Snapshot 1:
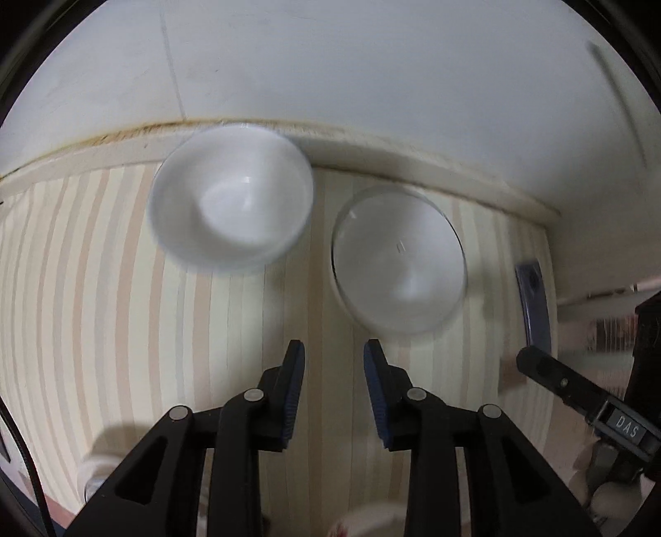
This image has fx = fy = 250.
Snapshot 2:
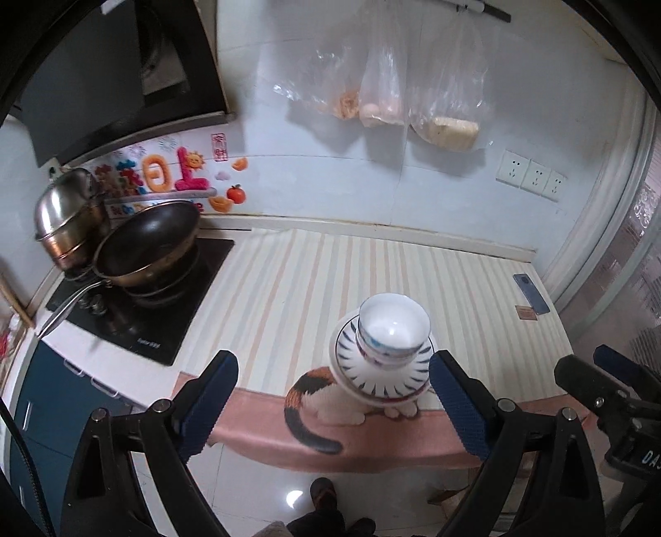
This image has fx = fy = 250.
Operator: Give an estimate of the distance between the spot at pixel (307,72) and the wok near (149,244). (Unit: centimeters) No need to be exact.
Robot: 58 cm.
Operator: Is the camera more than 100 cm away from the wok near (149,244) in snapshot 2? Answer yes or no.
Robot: No.
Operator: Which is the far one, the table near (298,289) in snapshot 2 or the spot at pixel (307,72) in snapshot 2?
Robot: The table near (298,289) in snapshot 2.
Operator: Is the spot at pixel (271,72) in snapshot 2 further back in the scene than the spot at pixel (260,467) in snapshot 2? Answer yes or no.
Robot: No.
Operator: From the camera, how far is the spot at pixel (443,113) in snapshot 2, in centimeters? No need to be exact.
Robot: 38 cm.
